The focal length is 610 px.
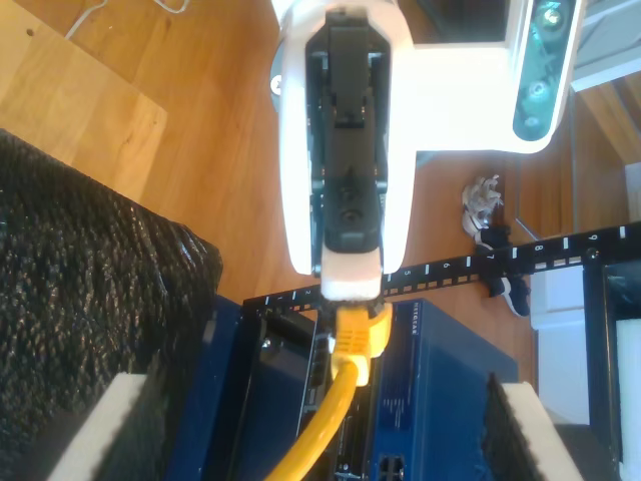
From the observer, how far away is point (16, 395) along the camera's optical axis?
49.6 cm

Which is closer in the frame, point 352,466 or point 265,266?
point 352,466

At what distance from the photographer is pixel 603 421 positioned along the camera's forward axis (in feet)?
1.556

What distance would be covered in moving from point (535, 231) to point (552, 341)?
0.682 metres

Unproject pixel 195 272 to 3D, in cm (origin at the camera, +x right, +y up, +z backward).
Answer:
(-14.0, -3.6, -65.0)

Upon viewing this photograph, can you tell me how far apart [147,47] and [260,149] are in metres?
0.530

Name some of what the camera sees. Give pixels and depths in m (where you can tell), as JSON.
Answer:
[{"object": "switch", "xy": [441, 381], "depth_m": 0.579}, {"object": "black perforated rail", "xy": [481, 263], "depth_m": 0.569}, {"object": "cable", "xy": [346, 385]}]

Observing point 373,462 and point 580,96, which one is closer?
point 373,462

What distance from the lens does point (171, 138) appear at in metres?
1.932

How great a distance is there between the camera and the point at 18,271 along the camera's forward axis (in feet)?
1.661

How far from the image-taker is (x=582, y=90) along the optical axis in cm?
424.7

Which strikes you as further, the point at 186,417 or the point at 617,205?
the point at 617,205

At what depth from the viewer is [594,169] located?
4.290 m

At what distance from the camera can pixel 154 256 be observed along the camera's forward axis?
612 millimetres

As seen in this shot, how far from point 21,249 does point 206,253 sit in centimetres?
19.9

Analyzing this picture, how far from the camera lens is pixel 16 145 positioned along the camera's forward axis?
52.1 centimetres

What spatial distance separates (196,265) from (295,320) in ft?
0.562

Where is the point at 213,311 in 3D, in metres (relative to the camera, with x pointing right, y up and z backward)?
(-0.126, -0.081, -0.674)
